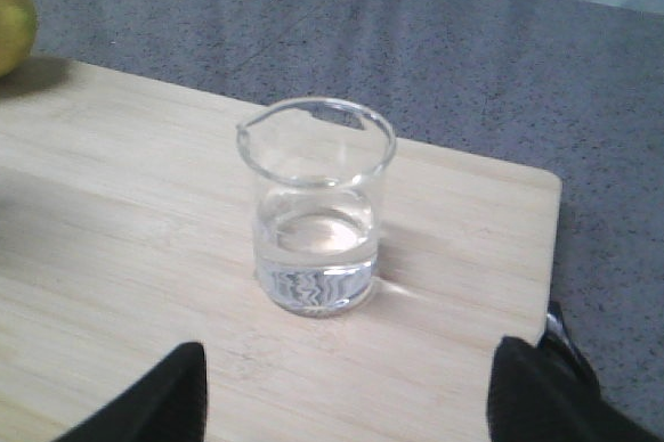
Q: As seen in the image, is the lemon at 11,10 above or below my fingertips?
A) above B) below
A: A
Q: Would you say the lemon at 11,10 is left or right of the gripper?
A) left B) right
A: A
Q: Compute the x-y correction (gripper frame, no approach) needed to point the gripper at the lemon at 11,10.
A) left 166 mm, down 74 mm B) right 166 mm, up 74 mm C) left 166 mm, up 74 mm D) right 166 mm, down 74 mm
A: C
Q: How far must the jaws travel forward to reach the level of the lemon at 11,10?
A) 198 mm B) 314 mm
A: A
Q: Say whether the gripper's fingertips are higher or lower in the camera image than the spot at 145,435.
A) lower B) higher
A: B
